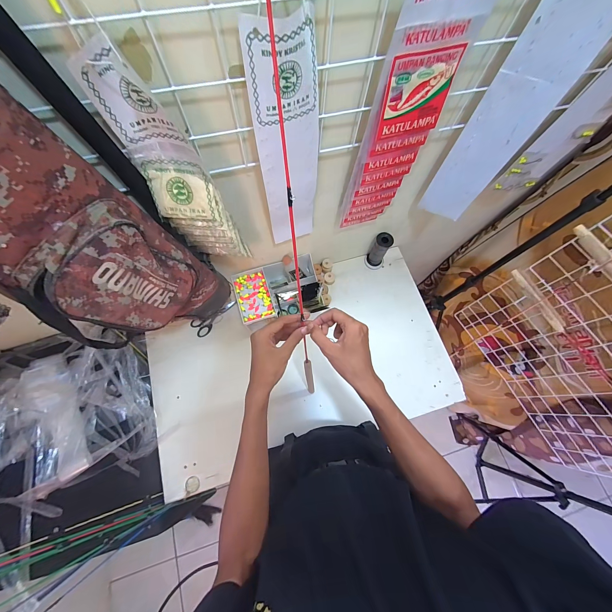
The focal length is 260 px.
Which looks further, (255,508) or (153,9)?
(255,508)

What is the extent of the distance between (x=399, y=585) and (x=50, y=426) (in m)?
0.786

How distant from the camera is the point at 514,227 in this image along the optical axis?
2.606 ft

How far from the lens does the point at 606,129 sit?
57.3 cm

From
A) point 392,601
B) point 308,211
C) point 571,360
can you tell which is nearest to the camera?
point 392,601

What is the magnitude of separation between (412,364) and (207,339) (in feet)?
1.951

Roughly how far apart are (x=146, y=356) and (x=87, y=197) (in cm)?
53.7

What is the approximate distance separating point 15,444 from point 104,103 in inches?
32.04

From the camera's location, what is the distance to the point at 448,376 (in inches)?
28.62

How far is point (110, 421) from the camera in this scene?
25.67 inches

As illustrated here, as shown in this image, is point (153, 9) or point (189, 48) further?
point (189, 48)

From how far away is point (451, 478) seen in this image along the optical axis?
36.5 cm

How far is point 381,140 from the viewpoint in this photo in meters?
0.400

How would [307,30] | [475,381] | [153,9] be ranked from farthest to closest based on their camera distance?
[475,381], [307,30], [153,9]

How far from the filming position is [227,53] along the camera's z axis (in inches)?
11.21

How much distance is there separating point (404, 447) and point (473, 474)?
1311mm

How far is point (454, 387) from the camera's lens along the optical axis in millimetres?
717

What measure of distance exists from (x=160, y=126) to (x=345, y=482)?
52.7cm

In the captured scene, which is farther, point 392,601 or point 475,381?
point 475,381

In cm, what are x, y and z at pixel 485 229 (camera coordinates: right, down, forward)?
(61.5, -26.3, 89.5)

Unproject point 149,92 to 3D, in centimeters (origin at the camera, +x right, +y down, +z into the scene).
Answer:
(-16.1, -21.9, 26.9)

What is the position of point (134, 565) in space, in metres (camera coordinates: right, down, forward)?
(-0.715, 1.081, 1.088)

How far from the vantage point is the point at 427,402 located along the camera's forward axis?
71.4 centimetres
